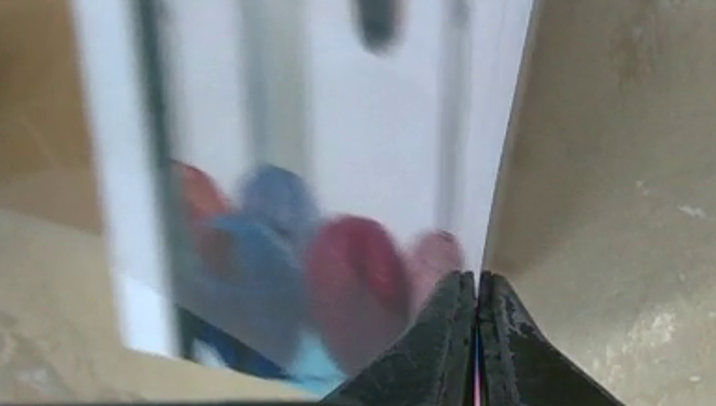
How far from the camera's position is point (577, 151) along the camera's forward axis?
0.267m

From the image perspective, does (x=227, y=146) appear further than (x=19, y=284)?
No

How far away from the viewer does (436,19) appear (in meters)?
0.259

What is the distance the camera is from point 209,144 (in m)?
0.324

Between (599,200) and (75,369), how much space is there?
273 millimetres

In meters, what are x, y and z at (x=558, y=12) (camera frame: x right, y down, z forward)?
(0.066, -0.062, 0.254)

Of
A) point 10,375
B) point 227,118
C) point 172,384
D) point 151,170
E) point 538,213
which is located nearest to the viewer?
point 538,213

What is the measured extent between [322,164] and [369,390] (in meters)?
0.211

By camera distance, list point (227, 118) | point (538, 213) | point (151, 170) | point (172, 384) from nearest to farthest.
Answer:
point (538, 213)
point (227, 118)
point (151, 170)
point (172, 384)

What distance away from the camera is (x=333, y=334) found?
0.322 metres

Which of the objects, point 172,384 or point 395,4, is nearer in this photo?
point 395,4

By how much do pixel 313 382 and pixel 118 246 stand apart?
0.108 meters

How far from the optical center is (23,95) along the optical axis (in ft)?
1.220

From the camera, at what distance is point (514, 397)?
0.282ft

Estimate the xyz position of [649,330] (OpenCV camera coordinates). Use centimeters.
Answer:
(10.3, 4.5, 27.5)

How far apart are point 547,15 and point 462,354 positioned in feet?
0.591

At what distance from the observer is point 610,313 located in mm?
280

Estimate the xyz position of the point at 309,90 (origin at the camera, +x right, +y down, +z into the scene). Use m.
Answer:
(-0.016, -0.040, 0.291)

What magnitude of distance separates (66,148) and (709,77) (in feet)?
0.882

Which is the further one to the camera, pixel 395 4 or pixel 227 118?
pixel 227 118

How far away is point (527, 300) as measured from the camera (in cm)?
29.3

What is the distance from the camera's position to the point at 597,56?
253mm
